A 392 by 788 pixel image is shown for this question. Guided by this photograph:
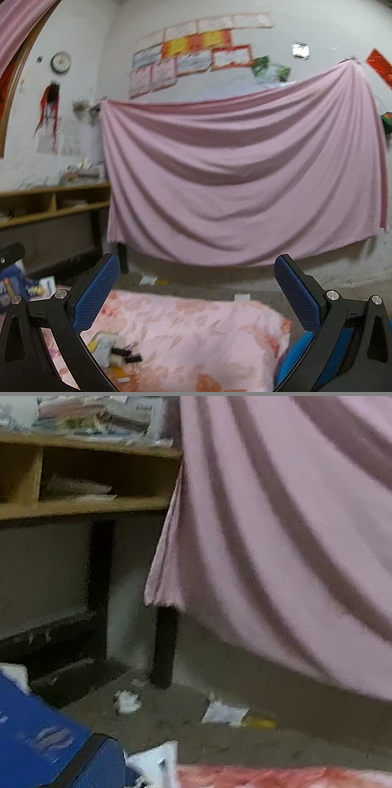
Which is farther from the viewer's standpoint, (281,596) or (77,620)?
(77,620)

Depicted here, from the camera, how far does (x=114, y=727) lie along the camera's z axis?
1.113m

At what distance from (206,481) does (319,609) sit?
0.411m

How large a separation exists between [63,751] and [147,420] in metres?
1.092

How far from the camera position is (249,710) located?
126.0 cm

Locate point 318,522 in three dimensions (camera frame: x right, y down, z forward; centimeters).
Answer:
(26.9, -15.6, 96.1)

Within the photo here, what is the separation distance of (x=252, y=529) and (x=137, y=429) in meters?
0.412

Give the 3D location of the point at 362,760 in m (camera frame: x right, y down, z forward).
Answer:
(0.418, 0.443, 1.043)

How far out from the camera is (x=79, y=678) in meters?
1.340

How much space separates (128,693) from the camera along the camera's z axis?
4.159 feet

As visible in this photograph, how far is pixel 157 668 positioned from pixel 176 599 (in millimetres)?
279

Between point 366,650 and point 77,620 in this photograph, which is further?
point 77,620

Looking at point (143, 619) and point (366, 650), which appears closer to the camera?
point (366, 650)

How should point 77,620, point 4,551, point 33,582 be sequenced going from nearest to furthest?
1. point 4,551
2. point 33,582
3. point 77,620

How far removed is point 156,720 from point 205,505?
0.574 m

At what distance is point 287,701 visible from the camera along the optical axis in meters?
1.194

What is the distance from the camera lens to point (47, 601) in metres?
1.307

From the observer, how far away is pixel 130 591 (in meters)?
1.404

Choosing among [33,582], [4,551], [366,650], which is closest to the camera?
[366,650]

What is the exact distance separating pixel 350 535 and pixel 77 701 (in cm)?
85.3

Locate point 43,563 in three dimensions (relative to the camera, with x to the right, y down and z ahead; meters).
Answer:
(-0.451, -0.085, 1.259)

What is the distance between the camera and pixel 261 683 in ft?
4.013

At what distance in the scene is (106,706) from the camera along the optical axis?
47.63 inches
